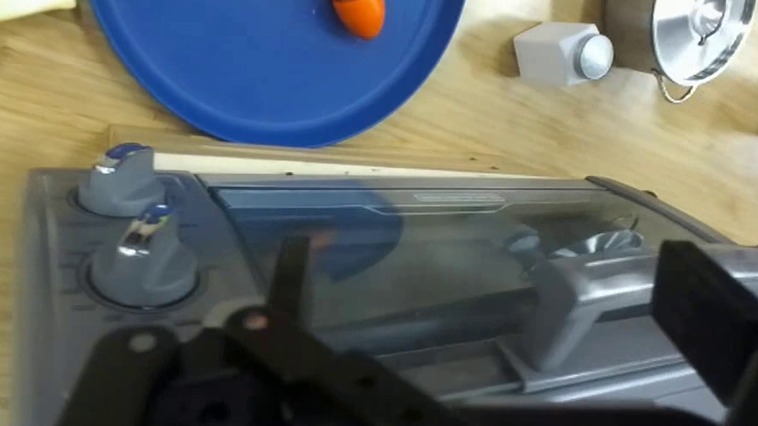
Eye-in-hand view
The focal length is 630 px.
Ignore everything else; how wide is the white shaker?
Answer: About 0.04 meters across.
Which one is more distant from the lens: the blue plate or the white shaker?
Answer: Looks like the white shaker.
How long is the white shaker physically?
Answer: Approximately 0.07 meters.
